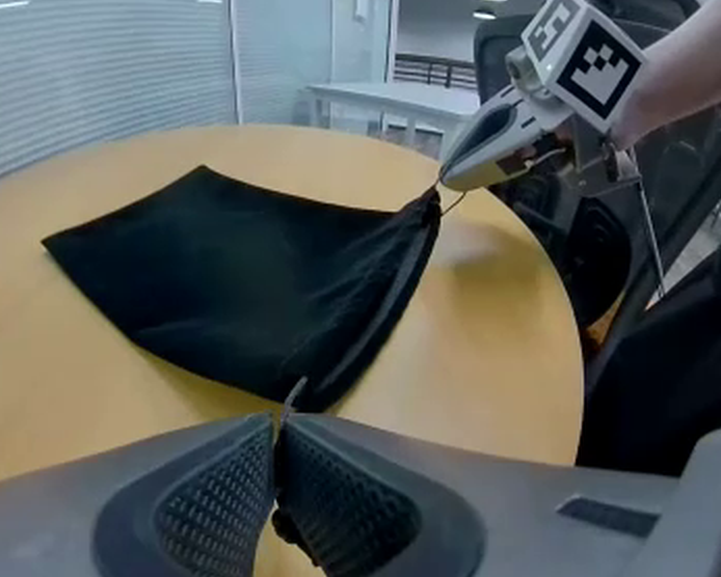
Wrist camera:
**Question:** Which sits closer to the camera, point (316, 84) or point (44, 432), in this frame?
**Answer:** point (44, 432)

**Question:** Please compute the straight-line distance between point (343, 90) and point (44, 432). Spell it out.
**Answer:** one hundred seventy-two centimetres

**Question:** camera to point (96, 245) distance pls
Spell it out.
**Answer:** twenty-four centimetres

**Question:** Does point (377, 191) fall at a range of less than 20 centimetres from the camera?
**Answer:** no

**Question:** Kindly provide the distance between point (316, 84) and point (435, 511). Spell it out.
**Answer:** two hundred five centimetres

**Question:** Could you estimate how far point (435, 511) is from the camera? Spell it out.
**Answer:** six centimetres

